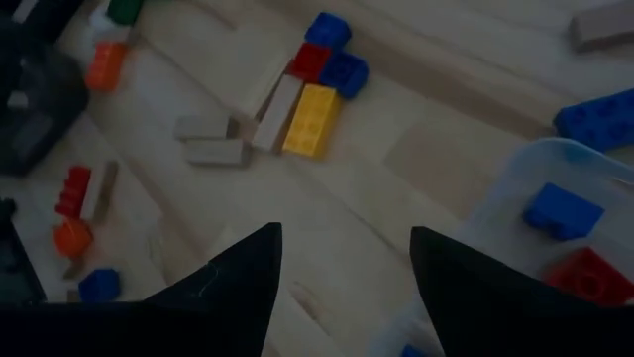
1. Which direction in the image, down or up, should the small blue block located at (100, 289) be moved toward the yellow brick located at (320, 100)?
Up
2. Taking the small blue block located at (100, 289) as the starting point, is the small blue studded brick located at (347, 70) up or down in the frame?
Up
3. in the image, relative to the small blue block located at (100, 289), is the small blue studded brick located at (347, 70) left or right?
Right
